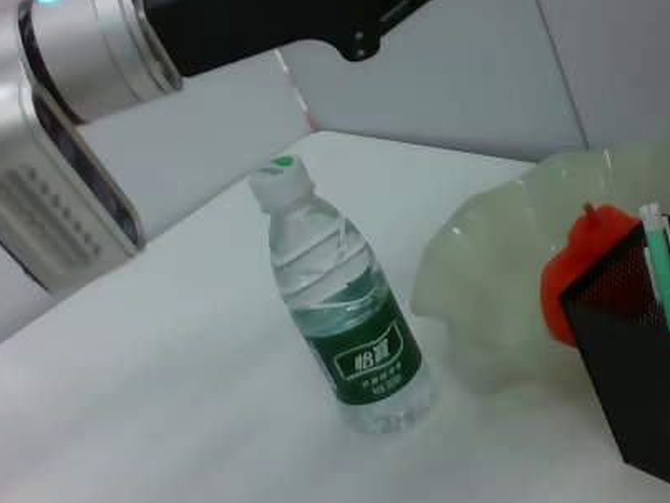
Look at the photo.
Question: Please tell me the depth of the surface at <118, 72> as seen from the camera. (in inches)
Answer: 18.0 inches

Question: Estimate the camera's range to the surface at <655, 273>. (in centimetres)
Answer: 46.9 centimetres

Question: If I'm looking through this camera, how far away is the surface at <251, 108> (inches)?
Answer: 42.3 inches

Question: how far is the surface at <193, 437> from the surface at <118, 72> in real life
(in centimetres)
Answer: 31.8 centimetres

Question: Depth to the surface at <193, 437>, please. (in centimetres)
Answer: 69.8 centimetres

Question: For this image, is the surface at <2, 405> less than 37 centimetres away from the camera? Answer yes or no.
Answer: no

